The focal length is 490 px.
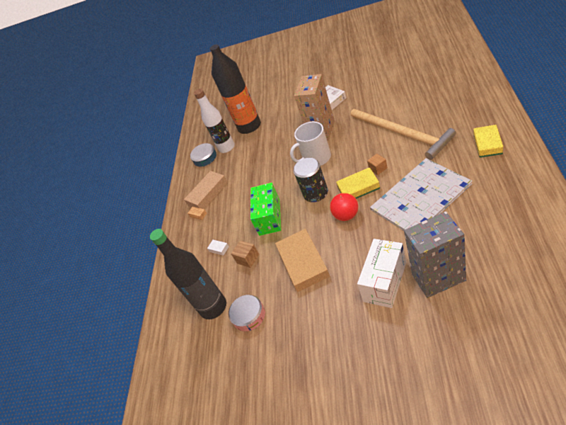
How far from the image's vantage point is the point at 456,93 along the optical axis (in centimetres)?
148.6

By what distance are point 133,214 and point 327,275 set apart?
1839 mm

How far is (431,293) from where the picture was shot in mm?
1066

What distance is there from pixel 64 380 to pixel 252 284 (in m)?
1.379

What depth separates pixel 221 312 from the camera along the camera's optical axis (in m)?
1.210

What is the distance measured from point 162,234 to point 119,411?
1.275 meters

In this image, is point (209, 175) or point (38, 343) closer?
point (209, 175)

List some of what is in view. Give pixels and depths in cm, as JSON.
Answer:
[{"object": "mug", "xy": [313, 146], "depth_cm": 140.1}, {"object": "bottle", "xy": [234, 91], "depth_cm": 154.8}, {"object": "box", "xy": [436, 253], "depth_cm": 97.1}, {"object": "block", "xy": [197, 213], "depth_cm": 145.3}]

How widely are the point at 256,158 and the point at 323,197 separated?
12.63 inches

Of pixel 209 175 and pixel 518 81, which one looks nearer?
pixel 209 175

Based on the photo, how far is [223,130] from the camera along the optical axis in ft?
5.195

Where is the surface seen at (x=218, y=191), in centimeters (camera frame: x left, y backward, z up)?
(20.0, -151.4, 6.5)

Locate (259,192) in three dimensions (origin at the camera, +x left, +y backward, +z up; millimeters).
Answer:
(66, -1353, 56)

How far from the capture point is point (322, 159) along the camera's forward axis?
144.4 cm

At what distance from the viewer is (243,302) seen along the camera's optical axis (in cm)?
117.2

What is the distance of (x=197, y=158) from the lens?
5.266 ft

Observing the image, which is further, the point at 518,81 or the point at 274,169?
the point at 518,81

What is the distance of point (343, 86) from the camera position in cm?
168.6
